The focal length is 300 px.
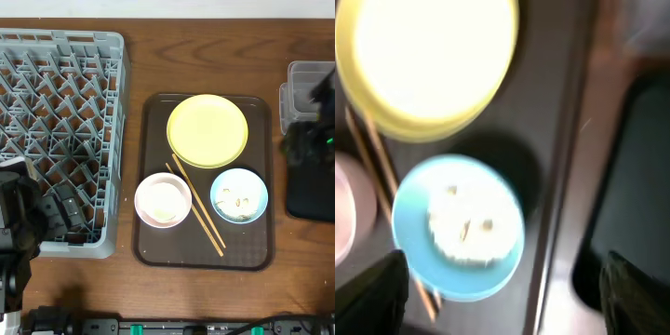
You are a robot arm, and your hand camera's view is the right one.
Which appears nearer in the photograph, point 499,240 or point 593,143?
point 593,143

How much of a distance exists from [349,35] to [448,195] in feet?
0.61

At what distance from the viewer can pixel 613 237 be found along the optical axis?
0.850 ft

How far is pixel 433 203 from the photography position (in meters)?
0.29

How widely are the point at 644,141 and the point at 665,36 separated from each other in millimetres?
80

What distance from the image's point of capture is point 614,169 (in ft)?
0.82

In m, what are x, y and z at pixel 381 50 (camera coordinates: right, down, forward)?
(-0.119, -0.116, 0.296)

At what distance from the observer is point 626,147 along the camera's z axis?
246 mm

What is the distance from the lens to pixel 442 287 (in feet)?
0.88

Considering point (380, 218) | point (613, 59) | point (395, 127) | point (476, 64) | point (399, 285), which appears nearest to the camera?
point (399, 285)

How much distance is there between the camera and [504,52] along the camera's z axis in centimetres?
25.6

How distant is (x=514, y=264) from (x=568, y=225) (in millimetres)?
60

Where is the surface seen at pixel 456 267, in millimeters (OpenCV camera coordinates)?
(-44, 96, 288)

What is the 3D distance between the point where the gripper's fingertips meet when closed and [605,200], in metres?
0.18

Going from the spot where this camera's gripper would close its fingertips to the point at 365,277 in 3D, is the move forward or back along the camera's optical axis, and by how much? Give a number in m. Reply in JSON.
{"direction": "back", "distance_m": 0.017}

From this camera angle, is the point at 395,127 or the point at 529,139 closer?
the point at 529,139

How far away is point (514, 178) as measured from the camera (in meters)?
0.28

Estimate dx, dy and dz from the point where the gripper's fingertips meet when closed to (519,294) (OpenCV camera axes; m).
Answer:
(0.017, 0.088, 0.196)

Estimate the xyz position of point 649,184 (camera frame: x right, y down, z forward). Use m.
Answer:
(0.120, 0.014, 0.245)

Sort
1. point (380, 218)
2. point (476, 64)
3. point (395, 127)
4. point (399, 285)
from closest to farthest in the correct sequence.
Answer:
1. point (399, 285)
2. point (476, 64)
3. point (395, 127)
4. point (380, 218)

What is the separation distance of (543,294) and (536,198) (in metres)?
0.09

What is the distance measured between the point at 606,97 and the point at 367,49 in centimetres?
23.4

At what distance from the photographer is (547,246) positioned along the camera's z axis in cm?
27.7

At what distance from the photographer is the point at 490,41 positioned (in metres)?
0.26

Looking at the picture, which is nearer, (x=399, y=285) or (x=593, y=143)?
(x=399, y=285)

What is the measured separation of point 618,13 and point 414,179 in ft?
0.72

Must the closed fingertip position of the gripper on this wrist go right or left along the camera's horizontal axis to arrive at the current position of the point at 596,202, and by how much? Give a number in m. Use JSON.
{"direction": "right", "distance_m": 0.082}
